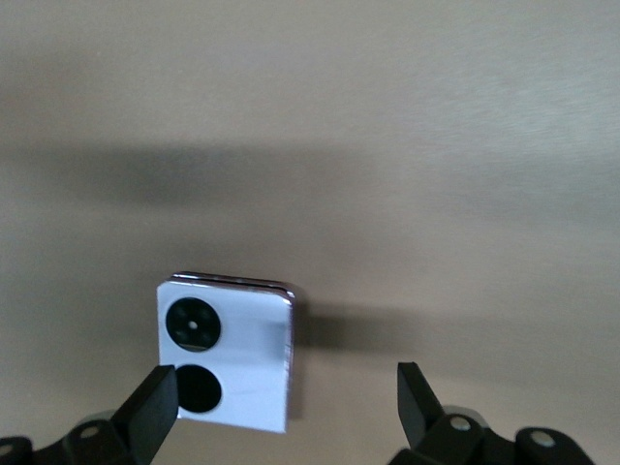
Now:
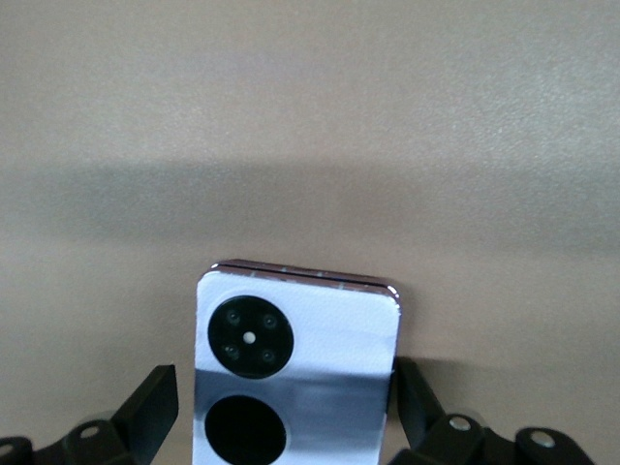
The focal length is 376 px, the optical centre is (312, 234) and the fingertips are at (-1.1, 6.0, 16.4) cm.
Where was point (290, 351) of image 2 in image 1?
[219, 333]
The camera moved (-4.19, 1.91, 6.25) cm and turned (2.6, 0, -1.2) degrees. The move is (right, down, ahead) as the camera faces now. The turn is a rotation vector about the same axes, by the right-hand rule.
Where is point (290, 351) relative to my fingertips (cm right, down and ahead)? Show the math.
In image 1: (219, 333)
Lens distortion: small
With the camera's turn undone = (219, 333) rotated by (-2.6, 0, 1.2) degrees = (216, 349)
Parallax in x = 216 - 290 = -74 px
Pixels from centre = 216 - 312 = -96 px
Depth = (focal length * move right - pixels from centre * move ahead) / parallax = (376 * (-4.19) - (-96) * 6.25) / (-74) = (-1575.44 - (-600)) / (-74) = -975.44 / (-74) = 13.2 cm
Right of the camera = (x - centre x) * depth / focal length = (290 - 312) * 13.2 / 376 = -0.8 cm
Down from the camera = (y - centre y) * depth / focal length = (351 - 234) * 13.2 / 376 = 4.1 cm
From the fingertips = (right, down, depth) - fingertips = (-0.8, 4.1, 13.2) - (-1.1, 6.0, 16.4) = (0.3, -1.9, -3.2) cm
Between the fingers? no
